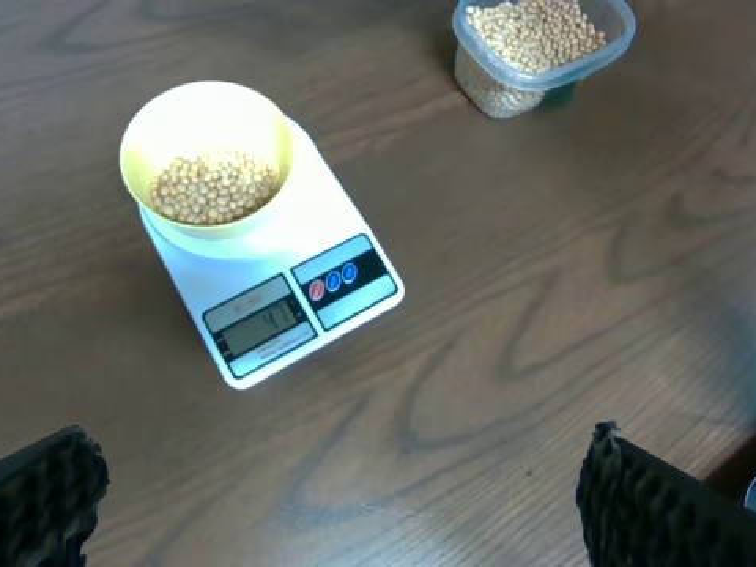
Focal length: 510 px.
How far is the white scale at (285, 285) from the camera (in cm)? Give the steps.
Physical size ≈ 14.9 cm
Opposite edges: (186, 303), (354, 207)
Apparent size = √((354 - 186)² + (303 - 207)²) = 193 px
Depth = focal length × physical size / apparent size = 510 × 14.9 / 193 = 39.4 cm
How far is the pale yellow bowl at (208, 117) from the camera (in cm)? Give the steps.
Physical size ≈ 11.6 cm
Opposite edges: (122, 170), (291, 151)
Apparent size = √((291 - 122)² + (170 - 151)²) = 170 px
Depth = focal length × physical size / apparent size = 510 × 11.6 / 170 = 34.8 cm
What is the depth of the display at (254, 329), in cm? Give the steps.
Physical size ≈ 5.2 cm
Opposite edges: (226, 345), (290, 310)
Apparent size = √((290 - 226)² + (345 - 310)²) = 73 px
Depth = focal length × physical size / apparent size = 510 × 5.2 / 73 = 36.3 cm
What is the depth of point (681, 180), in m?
0.482
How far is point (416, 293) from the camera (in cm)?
41.2
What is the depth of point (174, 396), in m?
0.363
